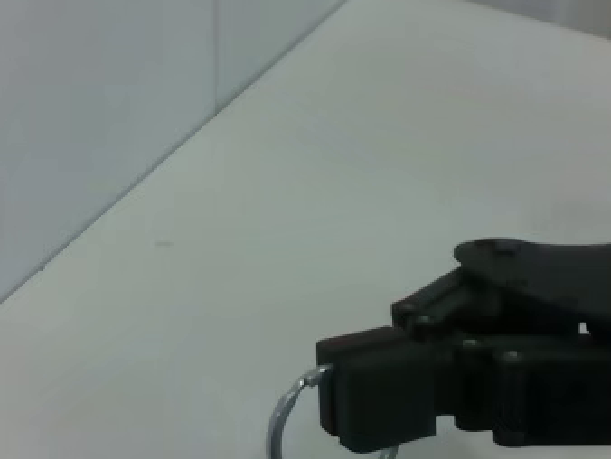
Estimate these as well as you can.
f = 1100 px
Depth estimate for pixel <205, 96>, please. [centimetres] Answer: 63.2 cm
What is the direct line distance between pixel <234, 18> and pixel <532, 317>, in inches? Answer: 15.3 in
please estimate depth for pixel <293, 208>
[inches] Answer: 23.4 in
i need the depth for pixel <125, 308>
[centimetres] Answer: 52.9 cm
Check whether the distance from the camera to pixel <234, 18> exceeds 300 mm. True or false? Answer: true
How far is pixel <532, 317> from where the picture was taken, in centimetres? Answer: 28.0 cm
